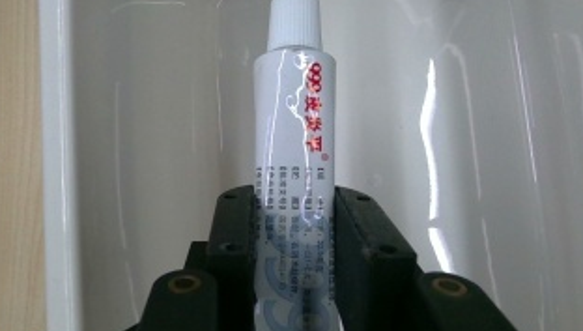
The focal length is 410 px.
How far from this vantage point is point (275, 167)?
0.08 metres

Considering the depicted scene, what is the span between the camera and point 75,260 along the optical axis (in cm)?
20.2

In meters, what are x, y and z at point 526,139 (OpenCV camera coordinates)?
(0.113, -0.012, 0.209)

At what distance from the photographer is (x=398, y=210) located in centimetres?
20.4

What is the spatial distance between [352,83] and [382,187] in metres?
0.06

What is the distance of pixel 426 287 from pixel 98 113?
0.663 ft

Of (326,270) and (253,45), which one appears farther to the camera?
(253,45)

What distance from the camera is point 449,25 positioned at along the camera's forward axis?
0.22 m

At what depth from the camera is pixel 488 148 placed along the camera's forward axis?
0.21 metres

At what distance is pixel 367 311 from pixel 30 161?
213 mm

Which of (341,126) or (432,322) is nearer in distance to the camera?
(432,322)

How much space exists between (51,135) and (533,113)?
248mm

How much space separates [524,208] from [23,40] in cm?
27.8

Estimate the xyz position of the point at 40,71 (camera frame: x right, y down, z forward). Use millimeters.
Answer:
(-140, -53, 216)

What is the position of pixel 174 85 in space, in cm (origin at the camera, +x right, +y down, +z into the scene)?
(-6.3, -4.3, 21.6)

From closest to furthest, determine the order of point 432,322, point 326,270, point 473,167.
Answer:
point 432,322
point 326,270
point 473,167

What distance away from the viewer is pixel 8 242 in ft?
0.67

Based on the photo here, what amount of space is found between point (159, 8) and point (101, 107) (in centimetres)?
6.3

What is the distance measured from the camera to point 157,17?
0.22 m

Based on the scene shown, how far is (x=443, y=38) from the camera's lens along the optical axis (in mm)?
215

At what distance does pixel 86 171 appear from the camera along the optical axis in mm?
209

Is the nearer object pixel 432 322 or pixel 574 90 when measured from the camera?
pixel 432 322

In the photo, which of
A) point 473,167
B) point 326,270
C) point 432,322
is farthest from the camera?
point 473,167
